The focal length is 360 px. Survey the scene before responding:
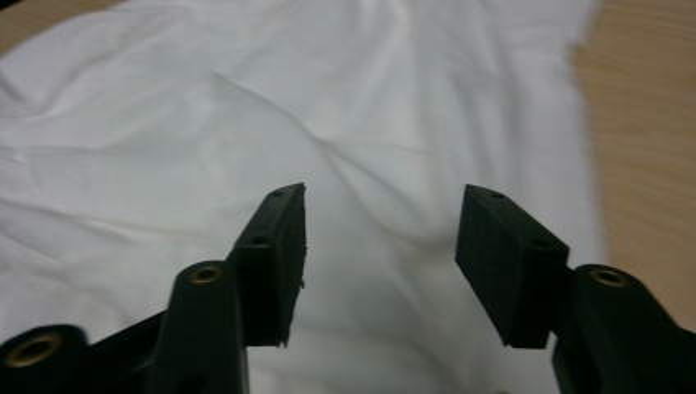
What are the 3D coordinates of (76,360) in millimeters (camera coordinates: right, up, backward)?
(-41, -25, -54)

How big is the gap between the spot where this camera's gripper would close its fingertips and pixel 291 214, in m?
0.032

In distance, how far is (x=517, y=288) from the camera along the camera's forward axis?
0.073 m

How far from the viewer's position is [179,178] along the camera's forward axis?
231 millimetres

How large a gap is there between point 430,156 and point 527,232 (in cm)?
14.4

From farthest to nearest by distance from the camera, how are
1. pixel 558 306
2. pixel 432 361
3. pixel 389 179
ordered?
pixel 389 179 → pixel 432 361 → pixel 558 306

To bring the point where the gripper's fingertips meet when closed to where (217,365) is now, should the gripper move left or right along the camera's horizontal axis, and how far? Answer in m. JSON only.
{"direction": "left", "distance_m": 0.027}

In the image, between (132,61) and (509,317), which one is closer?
(509,317)

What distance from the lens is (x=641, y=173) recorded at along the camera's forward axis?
0.201 m

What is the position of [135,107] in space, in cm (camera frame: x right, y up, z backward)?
(-16.7, 7.0, -27.9)

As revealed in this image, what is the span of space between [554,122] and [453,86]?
71 millimetres

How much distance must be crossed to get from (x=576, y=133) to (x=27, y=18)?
57.7cm

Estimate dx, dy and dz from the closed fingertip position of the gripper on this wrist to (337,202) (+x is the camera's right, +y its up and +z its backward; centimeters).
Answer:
(-1.4, 0.3, -8.7)

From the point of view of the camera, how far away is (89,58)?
335 millimetres

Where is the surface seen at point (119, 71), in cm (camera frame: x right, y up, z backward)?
(-20.4, 11.2, -31.6)

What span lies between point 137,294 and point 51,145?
6.29 inches

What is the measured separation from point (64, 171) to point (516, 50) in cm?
34.7

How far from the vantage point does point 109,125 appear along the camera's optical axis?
0.270m

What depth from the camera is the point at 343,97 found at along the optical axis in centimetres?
25.8

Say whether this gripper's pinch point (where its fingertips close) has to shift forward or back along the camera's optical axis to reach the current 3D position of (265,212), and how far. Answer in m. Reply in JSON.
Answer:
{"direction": "back", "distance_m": 0.025}

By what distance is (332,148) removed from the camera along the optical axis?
22.7 cm

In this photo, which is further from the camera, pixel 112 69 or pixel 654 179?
pixel 112 69

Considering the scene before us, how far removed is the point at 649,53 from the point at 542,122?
0.387 feet

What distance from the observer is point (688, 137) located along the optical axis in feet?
0.699

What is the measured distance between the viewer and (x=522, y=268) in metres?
0.072

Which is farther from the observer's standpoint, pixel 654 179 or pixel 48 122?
pixel 48 122

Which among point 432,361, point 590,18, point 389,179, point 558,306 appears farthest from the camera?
point 590,18
